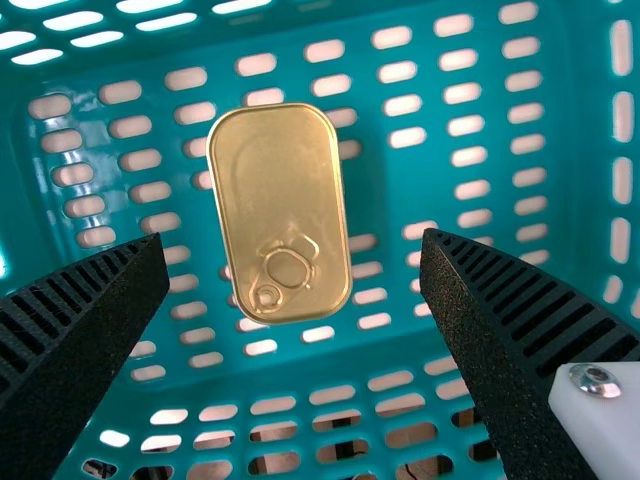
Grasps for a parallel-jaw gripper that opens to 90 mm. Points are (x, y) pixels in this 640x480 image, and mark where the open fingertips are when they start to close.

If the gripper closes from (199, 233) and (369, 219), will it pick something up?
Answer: Yes

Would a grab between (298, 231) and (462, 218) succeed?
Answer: No

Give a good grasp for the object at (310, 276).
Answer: [[207, 218], [359, 198]]

